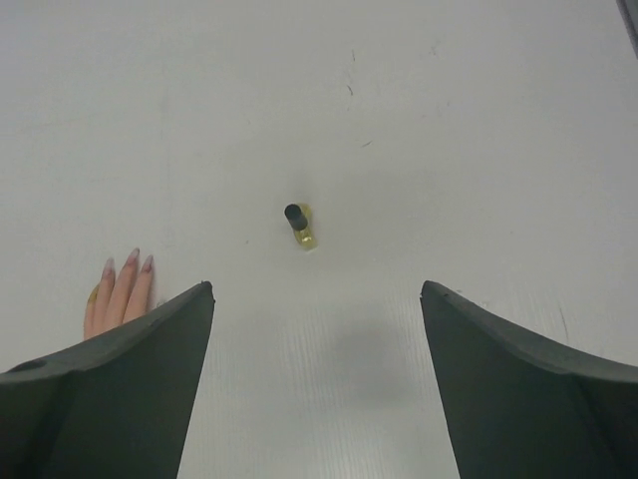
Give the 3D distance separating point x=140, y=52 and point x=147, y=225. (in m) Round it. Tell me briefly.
About 0.22 m.
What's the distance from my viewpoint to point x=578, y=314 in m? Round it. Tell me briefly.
Maybe 0.34 m.
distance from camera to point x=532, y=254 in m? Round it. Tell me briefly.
Approximately 0.36 m.
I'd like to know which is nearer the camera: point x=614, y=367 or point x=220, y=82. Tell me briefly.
Point x=614, y=367 is closer.
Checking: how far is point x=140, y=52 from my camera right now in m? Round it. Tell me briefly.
It's 0.47 m away.
